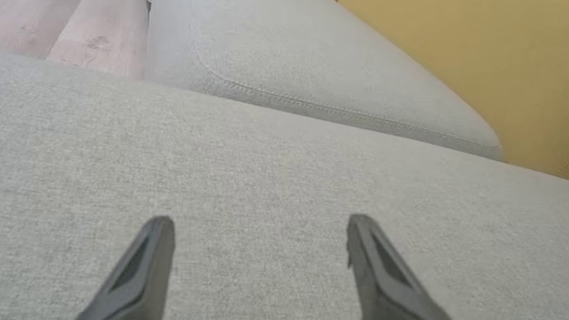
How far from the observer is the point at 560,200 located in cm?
45.4

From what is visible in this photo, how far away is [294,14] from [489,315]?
73.9cm

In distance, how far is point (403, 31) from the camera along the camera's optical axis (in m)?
1.19

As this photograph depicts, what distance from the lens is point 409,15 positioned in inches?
46.40

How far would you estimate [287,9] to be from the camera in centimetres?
89.6

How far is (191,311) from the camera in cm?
17.1

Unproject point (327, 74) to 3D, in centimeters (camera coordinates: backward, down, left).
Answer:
(-64.8, -12.2, -6.0)

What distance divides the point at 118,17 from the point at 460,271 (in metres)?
1.72

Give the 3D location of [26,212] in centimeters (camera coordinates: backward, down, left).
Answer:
(-18.4, 2.3, 11.3)

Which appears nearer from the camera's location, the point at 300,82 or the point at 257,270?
the point at 257,270

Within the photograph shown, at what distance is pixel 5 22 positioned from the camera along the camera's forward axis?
1.30 metres

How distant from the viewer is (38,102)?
270 mm

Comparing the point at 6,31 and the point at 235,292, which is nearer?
the point at 235,292

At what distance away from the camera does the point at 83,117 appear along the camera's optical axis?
27.1 cm

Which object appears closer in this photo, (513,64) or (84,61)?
(513,64)

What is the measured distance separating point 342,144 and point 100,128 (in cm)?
19.6

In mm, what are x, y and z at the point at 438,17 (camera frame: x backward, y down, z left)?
(-1071, -331, -356)

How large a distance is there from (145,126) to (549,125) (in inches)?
27.34

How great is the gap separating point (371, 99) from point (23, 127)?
1.623 ft

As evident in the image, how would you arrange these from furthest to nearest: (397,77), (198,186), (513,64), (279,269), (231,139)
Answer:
(513,64) → (397,77) → (231,139) → (198,186) → (279,269)

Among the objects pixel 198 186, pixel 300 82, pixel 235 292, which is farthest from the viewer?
pixel 300 82

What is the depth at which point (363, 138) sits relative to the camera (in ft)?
1.37

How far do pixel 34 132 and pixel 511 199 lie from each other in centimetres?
37.3
